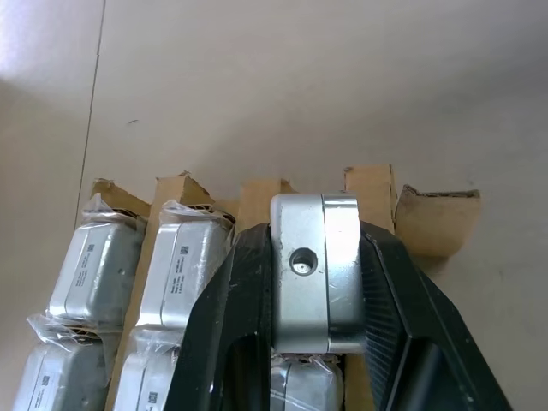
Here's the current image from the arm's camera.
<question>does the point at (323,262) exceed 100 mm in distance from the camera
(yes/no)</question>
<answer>no</answer>
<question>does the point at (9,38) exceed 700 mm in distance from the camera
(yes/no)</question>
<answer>no</answer>
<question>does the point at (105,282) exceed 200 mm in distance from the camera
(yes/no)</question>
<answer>no</answer>
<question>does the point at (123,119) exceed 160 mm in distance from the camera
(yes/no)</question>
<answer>yes</answer>
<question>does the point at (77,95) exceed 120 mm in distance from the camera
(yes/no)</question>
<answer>yes</answer>
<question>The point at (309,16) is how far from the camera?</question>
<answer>roughly 8.5 in</answer>
